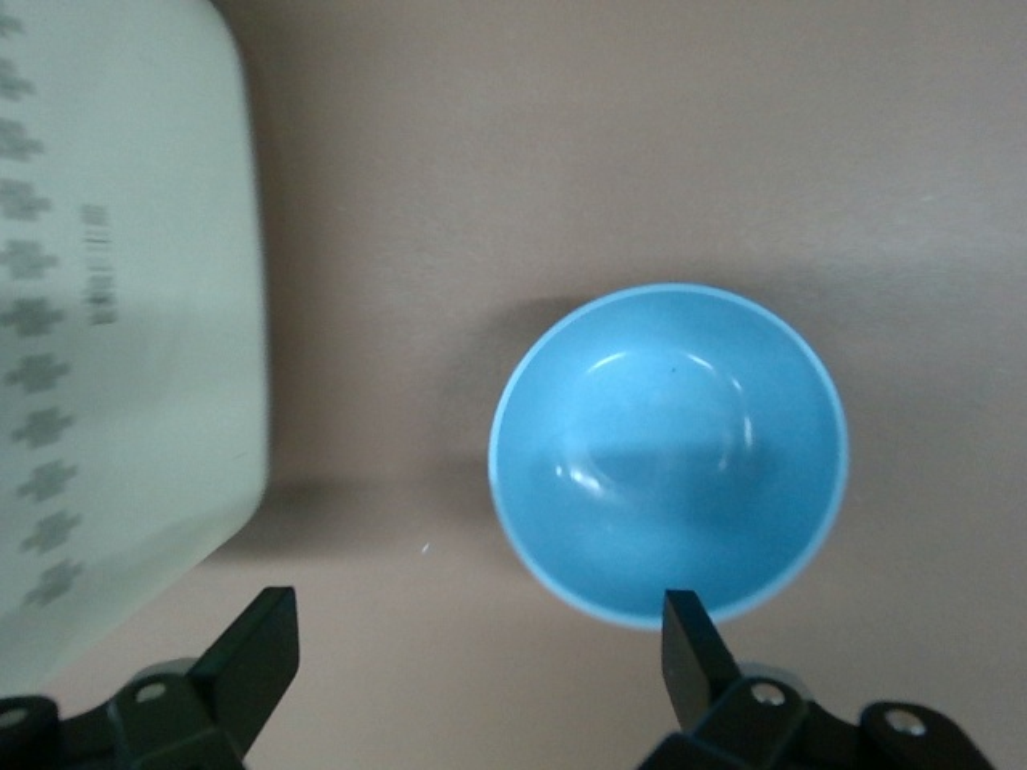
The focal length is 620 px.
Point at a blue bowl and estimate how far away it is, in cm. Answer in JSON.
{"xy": [668, 448], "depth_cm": 28.1}
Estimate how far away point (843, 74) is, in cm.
26.0
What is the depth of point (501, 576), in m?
0.30
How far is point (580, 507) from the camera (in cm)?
28.0
